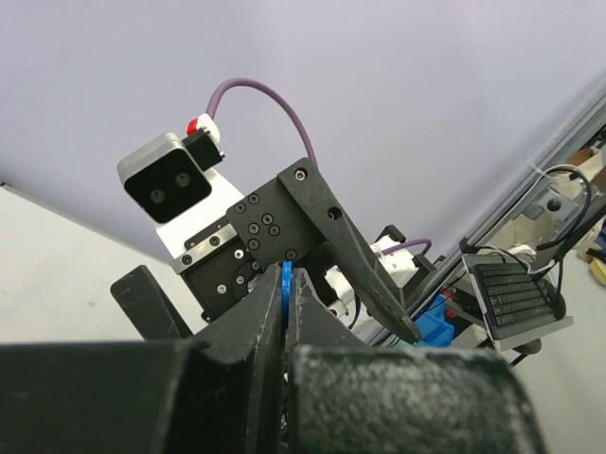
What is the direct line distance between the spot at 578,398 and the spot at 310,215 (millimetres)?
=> approx 2616 millimetres
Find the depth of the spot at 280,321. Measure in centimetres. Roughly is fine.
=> It's 10 centimetres away.
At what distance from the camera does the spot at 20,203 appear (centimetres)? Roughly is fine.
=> 82 centimetres or so.
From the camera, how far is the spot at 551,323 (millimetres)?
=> Looks like 855 millimetres.
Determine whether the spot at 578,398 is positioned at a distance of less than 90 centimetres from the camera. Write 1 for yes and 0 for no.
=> 0
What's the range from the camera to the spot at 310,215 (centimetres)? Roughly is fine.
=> Roughly 20 centimetres.
